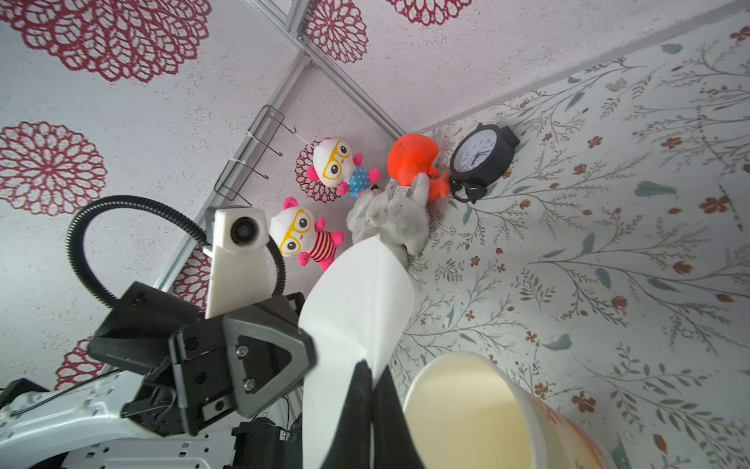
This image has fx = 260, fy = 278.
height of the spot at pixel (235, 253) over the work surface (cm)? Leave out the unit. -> 30.9
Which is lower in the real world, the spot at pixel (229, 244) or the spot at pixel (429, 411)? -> spot at pixel (429, 411)
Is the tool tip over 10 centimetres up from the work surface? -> Yes
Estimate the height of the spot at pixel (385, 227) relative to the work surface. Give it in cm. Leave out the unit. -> 9.0
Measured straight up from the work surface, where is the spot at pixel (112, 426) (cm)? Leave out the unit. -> 31.8
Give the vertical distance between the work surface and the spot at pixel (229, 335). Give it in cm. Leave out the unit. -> 28.9
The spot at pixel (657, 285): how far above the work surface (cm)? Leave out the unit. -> 0.0
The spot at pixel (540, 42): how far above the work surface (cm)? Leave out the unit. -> 4.5
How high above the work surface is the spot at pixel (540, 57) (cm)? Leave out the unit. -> 2.2
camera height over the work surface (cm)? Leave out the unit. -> 32.7
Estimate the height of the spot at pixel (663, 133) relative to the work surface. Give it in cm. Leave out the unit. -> 0.0
